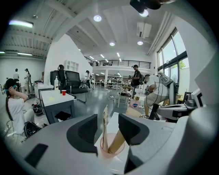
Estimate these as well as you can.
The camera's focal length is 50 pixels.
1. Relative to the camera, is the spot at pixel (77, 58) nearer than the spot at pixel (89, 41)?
yep
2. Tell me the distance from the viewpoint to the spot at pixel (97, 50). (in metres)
Somewhere near 6.22 m.
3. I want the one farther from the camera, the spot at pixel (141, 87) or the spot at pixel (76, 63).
It's the spot at pixel (141, 87).
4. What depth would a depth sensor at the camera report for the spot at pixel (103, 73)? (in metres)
That's 6.50 m.
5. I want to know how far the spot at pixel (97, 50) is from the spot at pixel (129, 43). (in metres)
About 4.24 m, straight-line.
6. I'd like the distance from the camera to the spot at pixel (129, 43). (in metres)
The spot at pixel (129, 43) sits about 4.51 m away.
